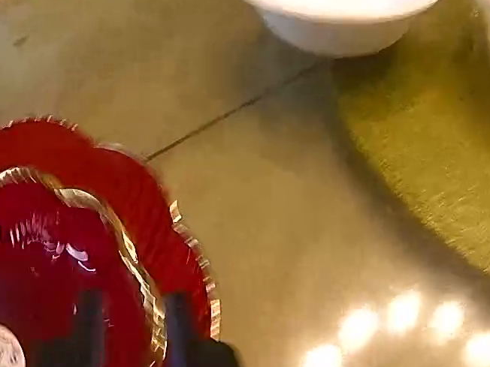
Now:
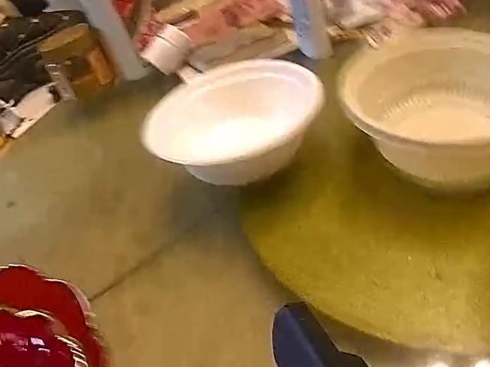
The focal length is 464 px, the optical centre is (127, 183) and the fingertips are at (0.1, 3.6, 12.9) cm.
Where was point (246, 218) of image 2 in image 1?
[338, 97]
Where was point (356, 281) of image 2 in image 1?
[469, 202]
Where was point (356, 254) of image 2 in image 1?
[467, 172]
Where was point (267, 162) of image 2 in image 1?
[375, 35]
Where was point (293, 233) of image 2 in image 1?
[395, 128]
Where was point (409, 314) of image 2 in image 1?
out of view
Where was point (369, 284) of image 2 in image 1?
[483, 210]
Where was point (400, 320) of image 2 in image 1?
out of view
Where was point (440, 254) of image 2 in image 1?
out of view
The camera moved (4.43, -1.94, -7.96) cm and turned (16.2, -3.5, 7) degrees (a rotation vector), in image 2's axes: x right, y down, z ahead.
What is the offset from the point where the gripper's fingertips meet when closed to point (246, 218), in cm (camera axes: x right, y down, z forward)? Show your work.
In image 1: (338, 97)
Lens distortion: too large to triangulate
Estimated depth ≈ 30.8 cm
Right of the camera ≈ 8.1 cm
Down from the camera ≈ 2.4 cm
Offset = (right, down, depth) − fingertips = (8.1, 2.4, 30.8) − (0.1, 3.6, 12.9) = (8.0, -1.2, 17.9) cm
Is that point where the fingertips would close? no
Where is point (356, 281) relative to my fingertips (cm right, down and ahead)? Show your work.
In image 1: (469, 202)
Lens distortion: too large to triangulate
Estimated depth ≈ 23.1 cm
Right of the camera ≈ 12.7 cm
Down from the camera ≈ 5.4 cm
Offset = (right, down, depth) − fingertips = (12.7, 5.4, 23.1) − (0.1, 3.6, 12.9) = (12.6, 1.8, 10.2) cm
Is that point where the fingertips would close? no
